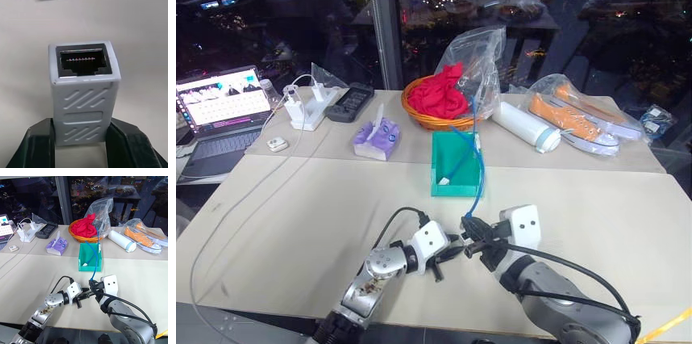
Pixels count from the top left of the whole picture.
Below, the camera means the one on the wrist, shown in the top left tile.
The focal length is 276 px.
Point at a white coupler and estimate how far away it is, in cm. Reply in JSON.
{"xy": [84, 85], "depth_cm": 8.2}
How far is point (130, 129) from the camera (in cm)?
8.8
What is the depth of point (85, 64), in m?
0.088
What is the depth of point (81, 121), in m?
0.093
